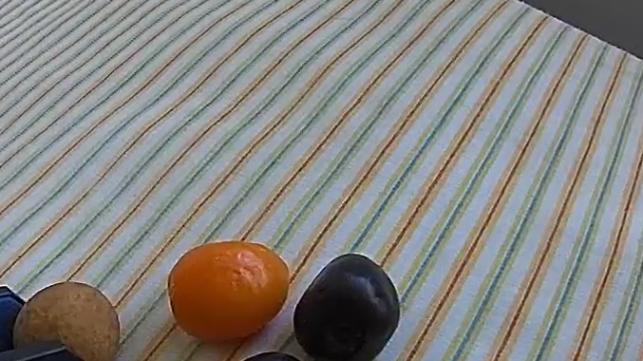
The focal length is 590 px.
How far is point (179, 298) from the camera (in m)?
0.137
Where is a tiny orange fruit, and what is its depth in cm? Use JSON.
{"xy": [227, 291], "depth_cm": 13.4}
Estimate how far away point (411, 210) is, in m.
0.160
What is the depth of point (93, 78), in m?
0.216
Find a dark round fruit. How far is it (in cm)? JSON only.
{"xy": [348, 308], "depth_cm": 12.5}
